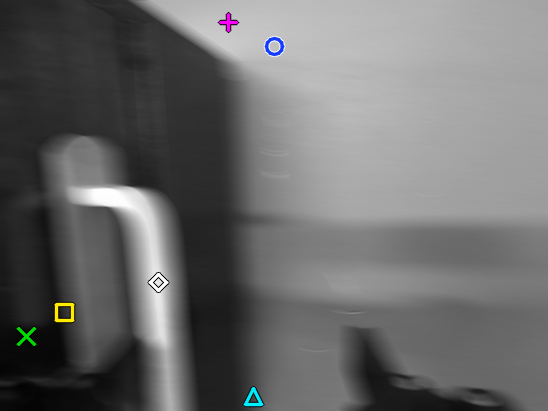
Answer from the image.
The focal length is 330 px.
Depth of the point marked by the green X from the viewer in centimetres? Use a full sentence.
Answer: From the look of it, the point marked by the green X is 11.3 centimetres from the camera.
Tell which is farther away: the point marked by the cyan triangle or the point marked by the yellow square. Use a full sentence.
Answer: As for the point marked by the cyan triangle and the point marked by the yellow square, the farther away is the point marked by the cyan triangle.
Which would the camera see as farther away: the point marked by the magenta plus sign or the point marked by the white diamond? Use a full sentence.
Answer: Between the point marked by the magenta plus sign and the point marked by the white diamond, the greater distance from the camera belongs to the point marked by the magenta plus sign.
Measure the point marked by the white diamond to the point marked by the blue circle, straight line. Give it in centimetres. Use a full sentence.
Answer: distance from the point marked by the white diamond to the point marked by the blue circle is roughly 20.2 centimetres
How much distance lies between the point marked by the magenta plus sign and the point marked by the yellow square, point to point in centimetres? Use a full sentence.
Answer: The distance of the point marked by the magenta plus sign from the point marked by the yellow square is about 23.4 centimetres.
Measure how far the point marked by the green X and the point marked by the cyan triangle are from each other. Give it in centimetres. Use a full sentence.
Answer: Measured point to point, the point marked by the green X and the point marked by the cyan triangle are 24.1 centimetres apart.
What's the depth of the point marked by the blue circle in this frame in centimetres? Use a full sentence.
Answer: The z-distance from the camera to the point marked by the blue circle is 25.3 centimetres.
